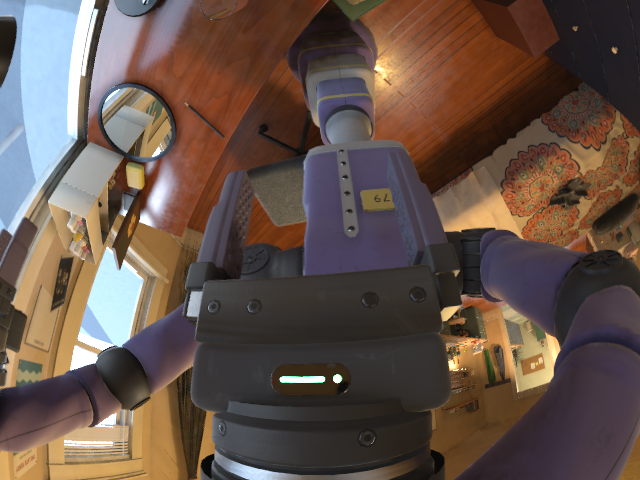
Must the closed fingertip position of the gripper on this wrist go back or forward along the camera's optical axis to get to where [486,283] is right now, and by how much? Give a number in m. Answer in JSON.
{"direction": "forward", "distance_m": 0.134}

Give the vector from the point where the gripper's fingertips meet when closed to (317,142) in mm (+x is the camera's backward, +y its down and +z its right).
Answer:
(-1481, -592, -15)

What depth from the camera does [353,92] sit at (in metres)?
0.586

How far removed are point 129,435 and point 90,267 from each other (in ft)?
3.751

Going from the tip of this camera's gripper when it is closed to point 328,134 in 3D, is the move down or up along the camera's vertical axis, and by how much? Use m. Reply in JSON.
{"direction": "up", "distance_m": 0.227}

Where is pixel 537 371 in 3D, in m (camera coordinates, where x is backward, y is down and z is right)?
(-6.060, 4.558, 7.538)

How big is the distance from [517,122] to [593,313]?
6.551ft

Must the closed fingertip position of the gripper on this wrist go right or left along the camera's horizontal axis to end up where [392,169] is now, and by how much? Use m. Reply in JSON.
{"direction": "right", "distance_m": 0.034}

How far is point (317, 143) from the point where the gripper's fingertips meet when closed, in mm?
1599

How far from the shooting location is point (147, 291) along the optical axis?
1684 mm

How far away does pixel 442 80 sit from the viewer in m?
1.205

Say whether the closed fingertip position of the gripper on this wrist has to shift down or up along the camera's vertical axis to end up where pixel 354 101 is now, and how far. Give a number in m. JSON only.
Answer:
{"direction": "up", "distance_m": 0.299}

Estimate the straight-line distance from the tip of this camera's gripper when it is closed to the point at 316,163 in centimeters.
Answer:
31.8

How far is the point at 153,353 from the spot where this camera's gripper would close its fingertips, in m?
0.280

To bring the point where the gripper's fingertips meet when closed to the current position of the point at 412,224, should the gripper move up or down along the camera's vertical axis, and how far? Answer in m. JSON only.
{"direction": "down", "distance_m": 0.028}

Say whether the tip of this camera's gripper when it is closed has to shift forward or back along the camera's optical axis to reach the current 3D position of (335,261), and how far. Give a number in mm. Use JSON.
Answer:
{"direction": "forward", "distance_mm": 171}

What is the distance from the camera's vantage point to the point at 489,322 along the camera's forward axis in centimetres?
498.6

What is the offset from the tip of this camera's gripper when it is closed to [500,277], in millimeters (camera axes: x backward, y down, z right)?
(-94, 71, 184)

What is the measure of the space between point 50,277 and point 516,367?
11081 mm

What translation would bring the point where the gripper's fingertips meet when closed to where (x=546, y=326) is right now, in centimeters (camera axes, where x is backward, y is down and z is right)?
(-2.6, 10.5, 19.0)
